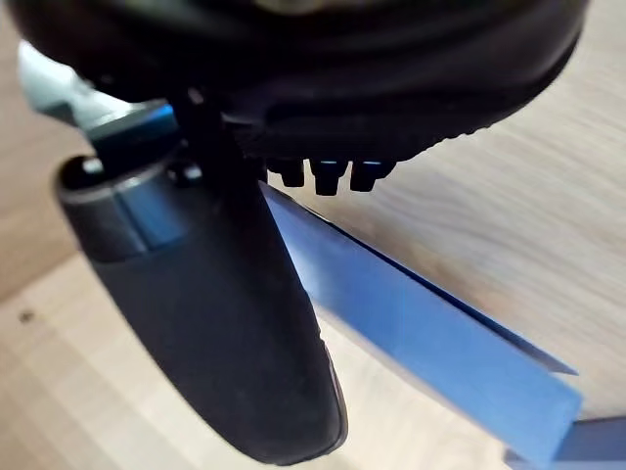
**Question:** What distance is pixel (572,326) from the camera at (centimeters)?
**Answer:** 21 centimeters

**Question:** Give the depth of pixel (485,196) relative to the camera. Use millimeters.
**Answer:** 181 millimeters

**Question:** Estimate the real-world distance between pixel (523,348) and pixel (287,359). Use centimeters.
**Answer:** 10 centimeters

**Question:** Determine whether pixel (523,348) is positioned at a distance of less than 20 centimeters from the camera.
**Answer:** yes

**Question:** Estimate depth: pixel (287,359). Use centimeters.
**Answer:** 7 centimeters

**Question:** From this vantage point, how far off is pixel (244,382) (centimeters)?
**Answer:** 7 centimeters

